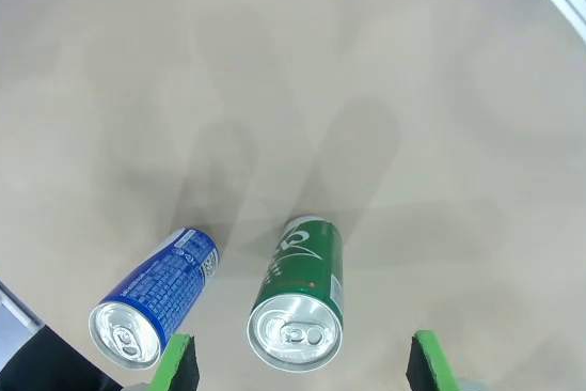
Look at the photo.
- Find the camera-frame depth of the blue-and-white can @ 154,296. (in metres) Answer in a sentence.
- The blue-and-white can @ 154,296 lies at roughly 0.234 metres from the camera.
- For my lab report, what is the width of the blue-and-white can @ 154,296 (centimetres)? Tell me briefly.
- The breadth of the blue-and-white can @ 154,296 is about 4.7 centimetres.
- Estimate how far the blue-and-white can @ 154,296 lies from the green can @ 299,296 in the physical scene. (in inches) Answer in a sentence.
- Going straight from the green can @ 299,296 to the blue-and-white can @ 154,296 covers 3.8 inches.
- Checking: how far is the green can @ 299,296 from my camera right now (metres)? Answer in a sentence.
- From where the picture was taken, the green can @ 299,296 is about 0.194 metres away.
